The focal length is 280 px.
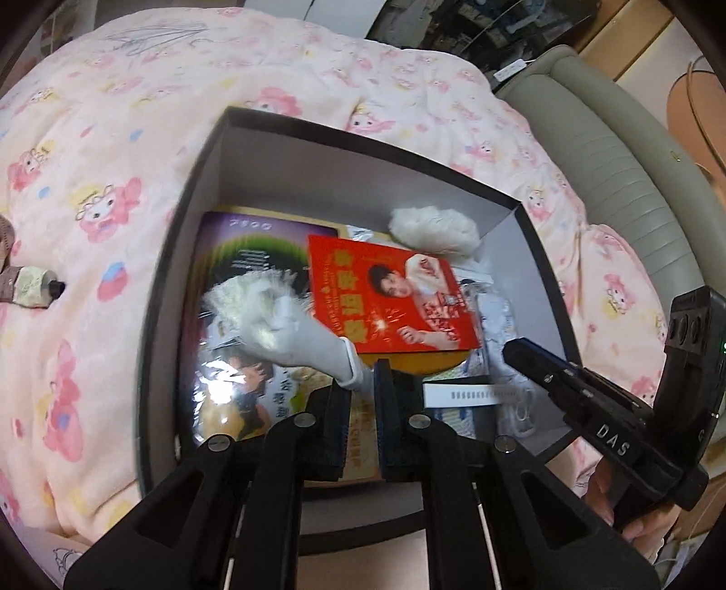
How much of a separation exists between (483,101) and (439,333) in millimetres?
813

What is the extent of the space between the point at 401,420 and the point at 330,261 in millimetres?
129

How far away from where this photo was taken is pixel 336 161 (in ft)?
0.642

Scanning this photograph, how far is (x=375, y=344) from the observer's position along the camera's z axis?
0.170m

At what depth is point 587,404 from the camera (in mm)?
92

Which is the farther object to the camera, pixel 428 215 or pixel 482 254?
pixel 482 254

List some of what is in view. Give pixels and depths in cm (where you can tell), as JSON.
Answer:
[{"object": "box", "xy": [182, 254], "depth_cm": 12.1}, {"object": "white feather brush", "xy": [291, 336]}, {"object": "red card", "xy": [390, 300], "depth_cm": 19.3}, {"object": "bed quilt", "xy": [91, 136]}, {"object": "hand-cream tube", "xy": [32, 286]}]

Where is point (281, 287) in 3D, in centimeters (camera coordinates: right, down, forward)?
(-4.9, -0.5, 16.8)

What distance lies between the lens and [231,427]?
0.123 meters

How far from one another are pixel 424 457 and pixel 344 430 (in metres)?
0.026

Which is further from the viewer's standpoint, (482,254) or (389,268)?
(482,254)

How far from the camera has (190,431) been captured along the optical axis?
0.370 feet

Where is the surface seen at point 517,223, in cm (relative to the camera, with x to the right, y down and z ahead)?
(17.1, -7.8, 26.2)

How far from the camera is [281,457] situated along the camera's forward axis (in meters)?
0.062

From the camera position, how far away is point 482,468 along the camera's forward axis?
63 mm

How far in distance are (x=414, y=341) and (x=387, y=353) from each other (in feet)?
0.077

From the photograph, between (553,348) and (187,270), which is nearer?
(187,270)

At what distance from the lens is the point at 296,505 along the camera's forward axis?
5.0 centimetres
